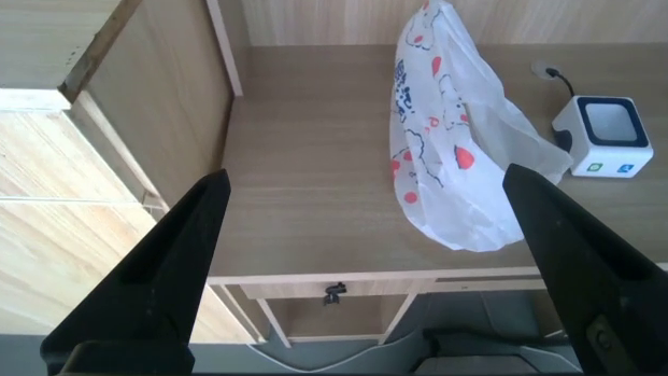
viewer distance to the point at [364, 165] = 54.3 centimetres
the point at [335, 314] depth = 99.1 centimetres
the point at [284, 32] camera range = 67.7 centimetres
the point at [438, 224]-to-point at [636, 55] depth gap = 27.6 centimetres
